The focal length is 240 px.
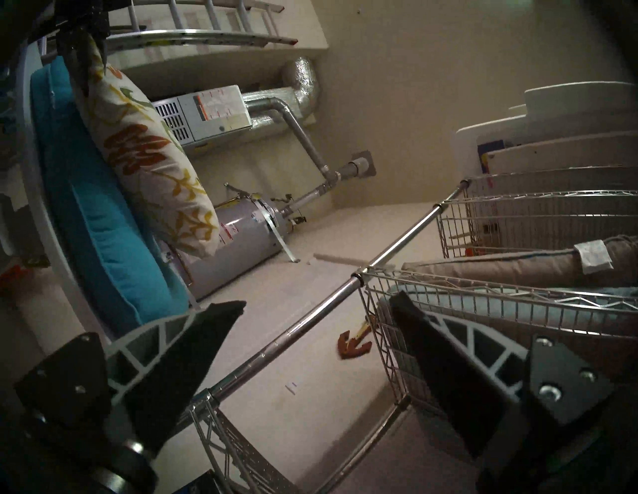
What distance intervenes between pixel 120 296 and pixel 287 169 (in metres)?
2.86

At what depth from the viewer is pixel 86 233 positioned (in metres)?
0.23

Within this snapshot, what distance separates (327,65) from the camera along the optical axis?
2.35 meters

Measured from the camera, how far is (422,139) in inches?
80.32

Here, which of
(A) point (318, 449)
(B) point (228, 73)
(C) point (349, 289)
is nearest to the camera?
(C) point (349, 289)

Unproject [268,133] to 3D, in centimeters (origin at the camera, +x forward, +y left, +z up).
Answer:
(252.3, 50.5, 116.3)

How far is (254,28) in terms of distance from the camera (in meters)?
1.74

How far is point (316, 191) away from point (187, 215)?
7.703 ft

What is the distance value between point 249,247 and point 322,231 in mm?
861

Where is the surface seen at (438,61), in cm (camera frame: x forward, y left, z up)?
(162.8, -94.0, 138.2)

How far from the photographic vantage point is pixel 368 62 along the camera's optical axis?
2.04m

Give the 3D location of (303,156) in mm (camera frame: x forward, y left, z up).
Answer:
(3045, 153, 1082)

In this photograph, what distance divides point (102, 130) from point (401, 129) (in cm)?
235.5

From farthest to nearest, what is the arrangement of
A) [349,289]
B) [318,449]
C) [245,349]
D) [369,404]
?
[245,349] > [369,404] > [318,449] > [349,289]

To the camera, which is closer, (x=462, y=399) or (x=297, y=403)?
(x=462, y=399)

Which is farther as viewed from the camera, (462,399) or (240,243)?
(240,243)

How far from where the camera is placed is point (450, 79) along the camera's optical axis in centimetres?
163.5

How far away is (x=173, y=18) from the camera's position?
1280 mm

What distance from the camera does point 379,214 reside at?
2.45m

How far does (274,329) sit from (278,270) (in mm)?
804

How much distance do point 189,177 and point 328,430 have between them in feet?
2.66

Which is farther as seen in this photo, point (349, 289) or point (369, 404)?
point (369, 404)

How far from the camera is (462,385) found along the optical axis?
64mm
